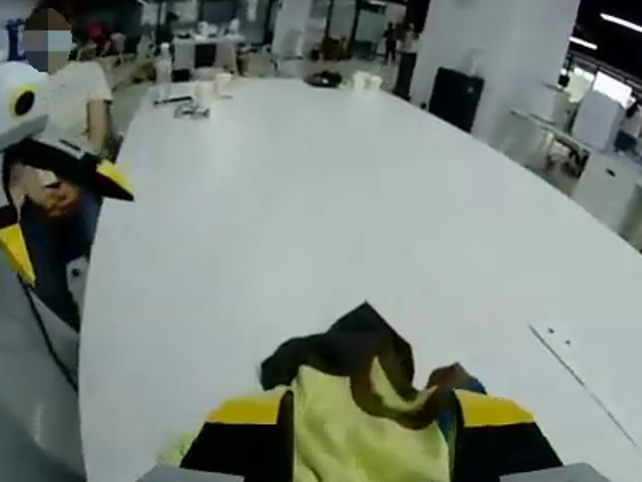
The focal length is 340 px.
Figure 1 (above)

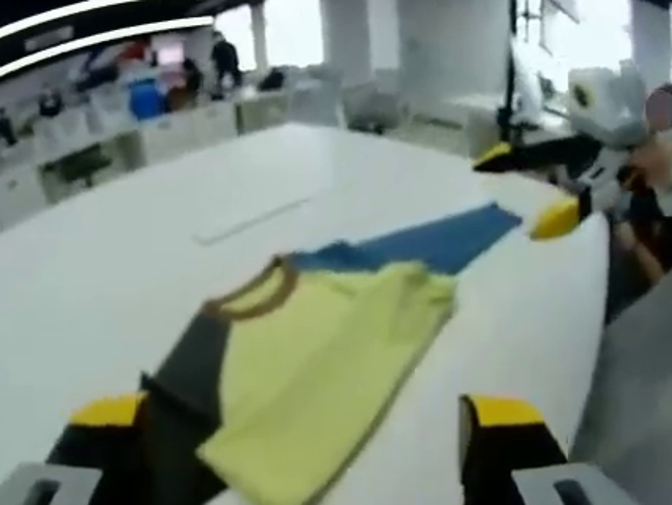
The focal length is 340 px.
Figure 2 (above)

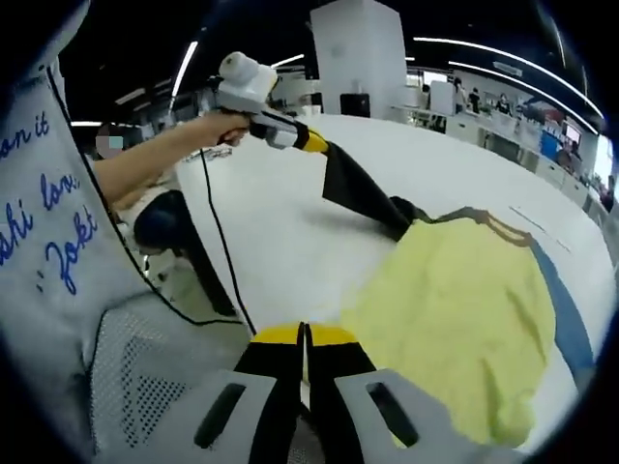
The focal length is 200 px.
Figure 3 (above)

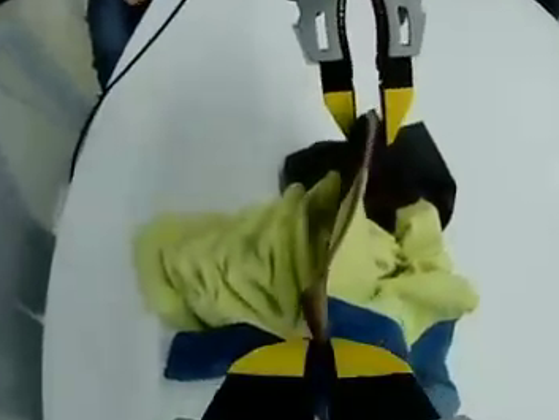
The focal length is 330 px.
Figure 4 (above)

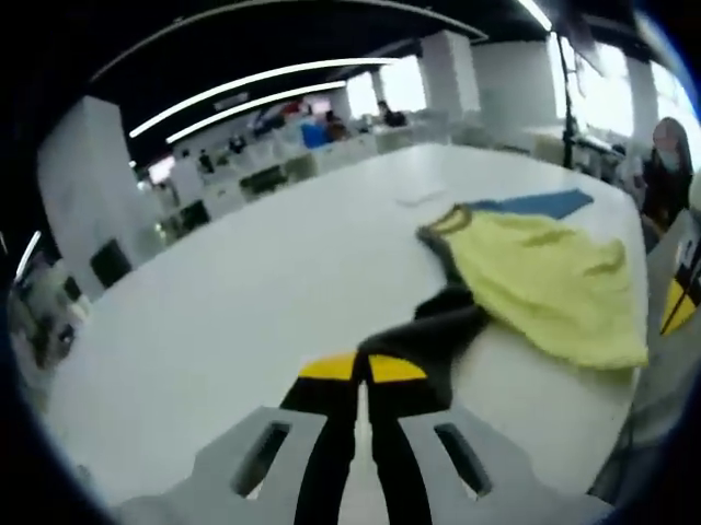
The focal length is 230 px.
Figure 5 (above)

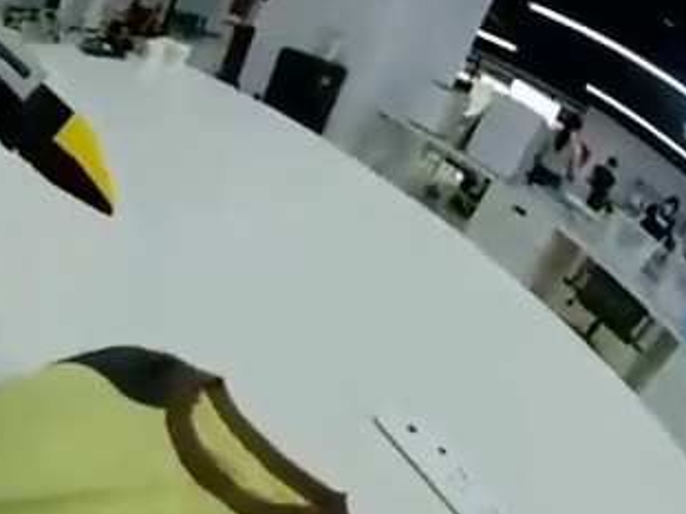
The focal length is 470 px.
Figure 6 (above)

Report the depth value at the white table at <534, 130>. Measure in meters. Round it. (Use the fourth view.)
0.38 m

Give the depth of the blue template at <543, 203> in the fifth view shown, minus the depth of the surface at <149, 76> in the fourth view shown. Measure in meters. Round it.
0.07 m

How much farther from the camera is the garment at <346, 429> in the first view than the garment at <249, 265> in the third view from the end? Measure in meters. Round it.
0.03 m

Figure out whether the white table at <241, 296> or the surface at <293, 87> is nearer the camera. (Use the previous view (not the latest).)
The white table at <241, 296>

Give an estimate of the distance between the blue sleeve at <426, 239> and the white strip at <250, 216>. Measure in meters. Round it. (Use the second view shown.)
0.32 m

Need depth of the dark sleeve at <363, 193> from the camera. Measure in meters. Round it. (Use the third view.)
0.30 m

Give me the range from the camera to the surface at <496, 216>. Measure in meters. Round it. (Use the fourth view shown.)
0.30 m

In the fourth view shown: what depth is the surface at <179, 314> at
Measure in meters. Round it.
0.23 m

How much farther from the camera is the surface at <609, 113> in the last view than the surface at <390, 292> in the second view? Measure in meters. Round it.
4.94 m

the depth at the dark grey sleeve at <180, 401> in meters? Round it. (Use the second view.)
0.27 m

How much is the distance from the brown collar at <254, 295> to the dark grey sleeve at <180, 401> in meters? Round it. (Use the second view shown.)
0.17 m

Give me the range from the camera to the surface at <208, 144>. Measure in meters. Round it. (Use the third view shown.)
0.24 m

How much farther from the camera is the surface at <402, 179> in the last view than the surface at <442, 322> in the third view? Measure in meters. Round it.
3.17 m

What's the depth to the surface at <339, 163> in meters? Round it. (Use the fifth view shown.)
2.30 m

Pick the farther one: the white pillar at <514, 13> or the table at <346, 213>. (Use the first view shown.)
The white pillar

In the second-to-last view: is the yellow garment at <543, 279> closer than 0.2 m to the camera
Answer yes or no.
No

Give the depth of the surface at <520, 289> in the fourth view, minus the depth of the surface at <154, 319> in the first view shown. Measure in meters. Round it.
-0.12 m

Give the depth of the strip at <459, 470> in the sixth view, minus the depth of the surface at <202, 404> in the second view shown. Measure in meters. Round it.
0.09 m

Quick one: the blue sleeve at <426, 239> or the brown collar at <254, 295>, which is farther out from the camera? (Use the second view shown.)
The blue sleeve

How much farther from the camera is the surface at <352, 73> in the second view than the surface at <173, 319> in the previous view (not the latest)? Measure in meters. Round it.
3.74 m

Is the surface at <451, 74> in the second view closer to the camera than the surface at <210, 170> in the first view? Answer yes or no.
No

